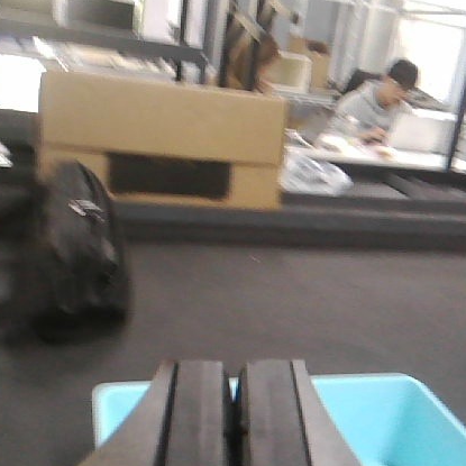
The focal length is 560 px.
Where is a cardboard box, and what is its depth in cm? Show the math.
Position in the image: (102, 113)
Opposite edges: (39, 107), (283, 132)
Span in pixels = √((283 − 39)² + (132 − 107)²) = 245 px
True span ≈ 46.1 cm
Distance from the camera = focal length × true span / span in pixels = 560 × 46.1 / 245 = 105.4 cm
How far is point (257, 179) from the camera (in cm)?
113.0
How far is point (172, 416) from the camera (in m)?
0.094
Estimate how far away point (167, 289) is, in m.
0.905
